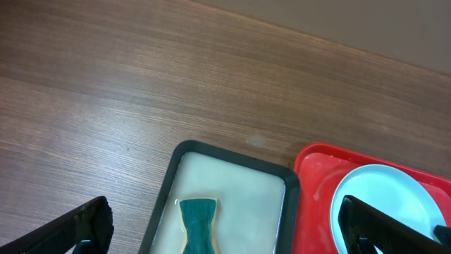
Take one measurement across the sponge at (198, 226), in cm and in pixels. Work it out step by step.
True size ≈ 4.3 cm
Edges: (183, 227), (214, 225)
Size in pixels = √((214 − 183)² + (227 − 225)²) = 31 px
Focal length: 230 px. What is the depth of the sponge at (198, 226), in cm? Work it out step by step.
Distance = focal length × true size ÷ size in pixels = 230 × 4.3 ÷ 31 = 31.9 cm
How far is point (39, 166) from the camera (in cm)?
33.2
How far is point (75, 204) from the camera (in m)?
0.32
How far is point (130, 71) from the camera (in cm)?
40.4
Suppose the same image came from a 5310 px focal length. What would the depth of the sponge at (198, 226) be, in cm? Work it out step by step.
Distance = focal length × true size ÷ size in pixels = 5310 × 4.3 ÷ 31 = 736.5 cm
